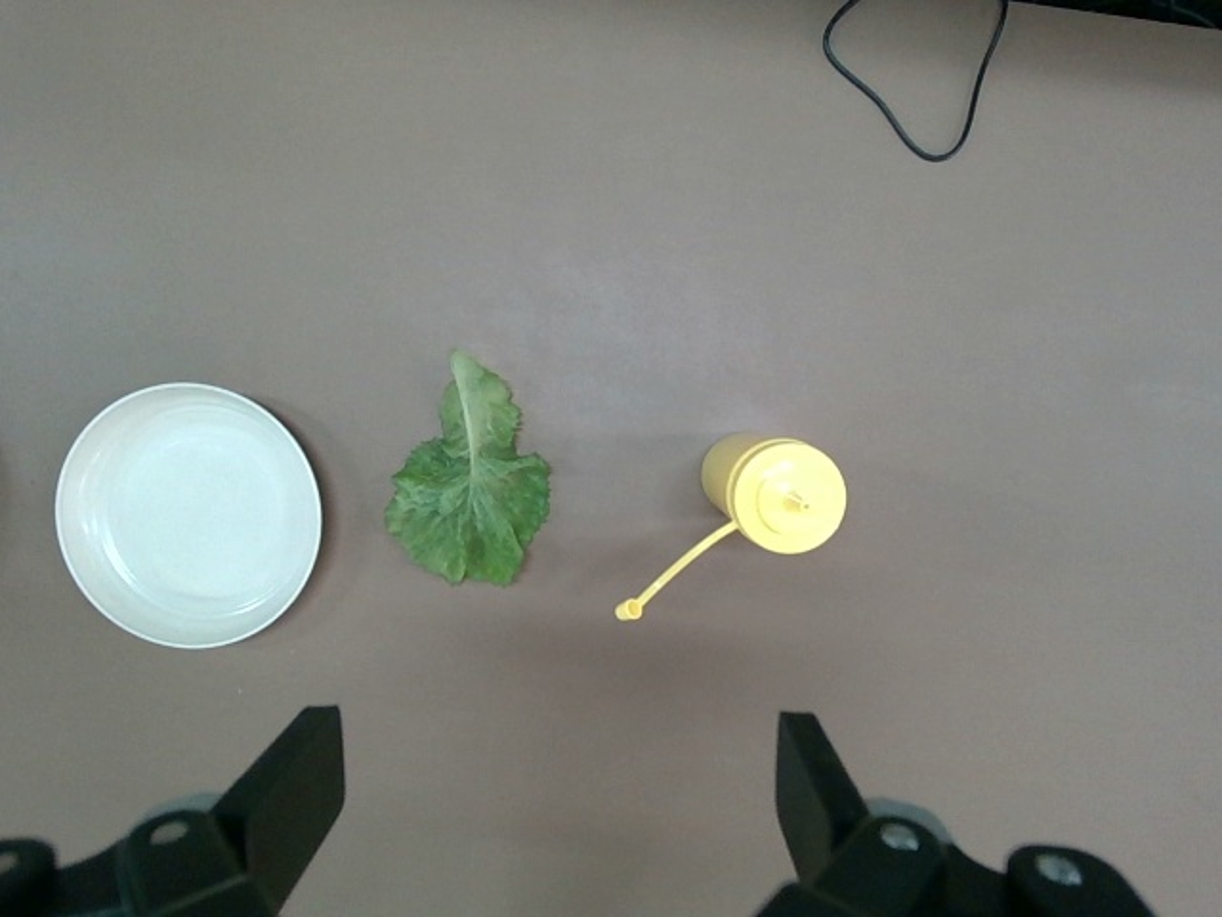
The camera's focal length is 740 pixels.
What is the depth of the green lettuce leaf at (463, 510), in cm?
56.4
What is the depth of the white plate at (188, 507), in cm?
54.6
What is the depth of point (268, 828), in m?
0.117
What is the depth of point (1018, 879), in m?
0.095
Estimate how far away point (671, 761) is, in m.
0.579
